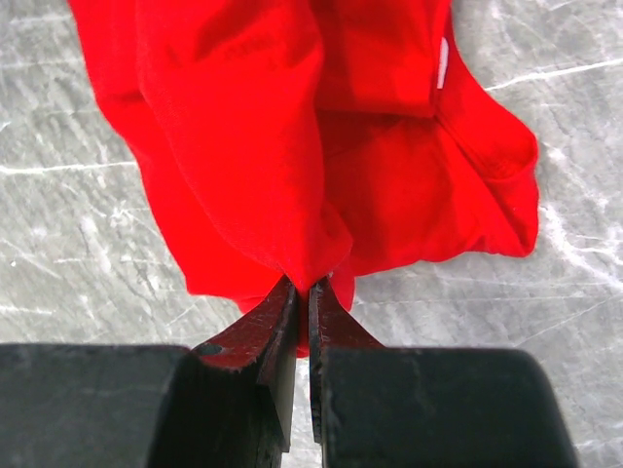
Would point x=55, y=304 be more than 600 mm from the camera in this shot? No
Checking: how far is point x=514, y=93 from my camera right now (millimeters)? Around 203 mm
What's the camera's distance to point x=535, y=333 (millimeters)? Around 229 mm
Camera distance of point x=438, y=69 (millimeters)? Around 193 mm
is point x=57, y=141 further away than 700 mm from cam No
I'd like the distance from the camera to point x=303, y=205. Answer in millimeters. Around 134 mm
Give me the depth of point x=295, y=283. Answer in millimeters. Around 129 mm
